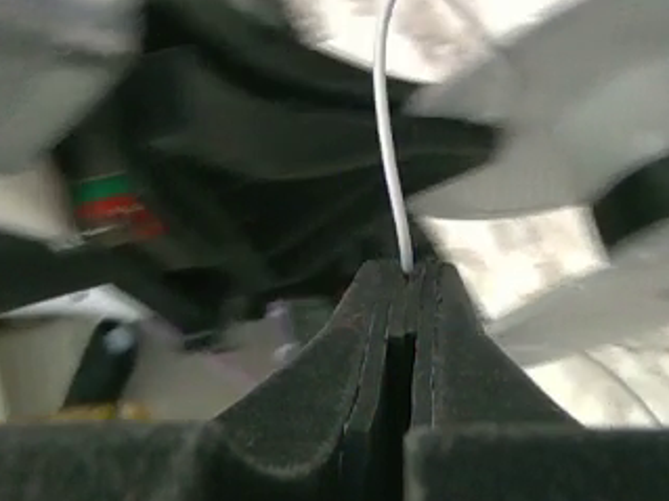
The 3D distance between the surface at (x=89, y=464) and the surface at (x=1, y=202) comes to 12.1 cm.
Between the surface at (x=298, y=7) and the surface at (x=1, y=202), the lens is nearest to the surface at (x=1, y=202).
With the surface at (x=89, y=464) set to zero depth, the surface at (x=206, y=344) sits at 19.8 cm.
Measured from the camera, the farther of the surface at (x=646, y=86) and the surface at (x=59, y=179) is the surface at (x=646, y=86).
Seen from the camera, the surface at (x=456, y=328) lies at a depth of 10.6 cm.
